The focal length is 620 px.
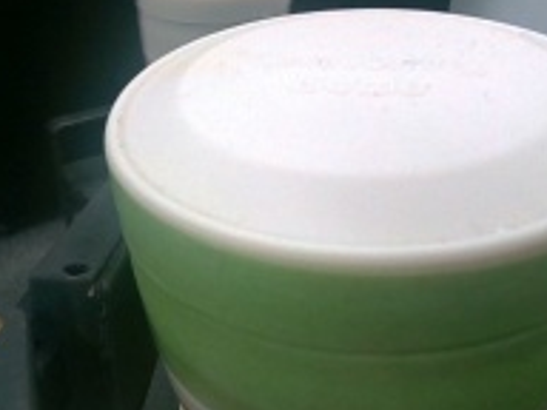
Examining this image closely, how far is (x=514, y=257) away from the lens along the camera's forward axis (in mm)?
46

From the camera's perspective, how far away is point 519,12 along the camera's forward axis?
56.99 inches

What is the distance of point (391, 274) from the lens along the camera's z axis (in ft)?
0.148

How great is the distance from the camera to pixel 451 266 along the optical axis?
0.045 meters

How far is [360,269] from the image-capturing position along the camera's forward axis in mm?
45

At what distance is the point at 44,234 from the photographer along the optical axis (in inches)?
69.00

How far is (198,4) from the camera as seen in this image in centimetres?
18.8

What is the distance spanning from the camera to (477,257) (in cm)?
4.5
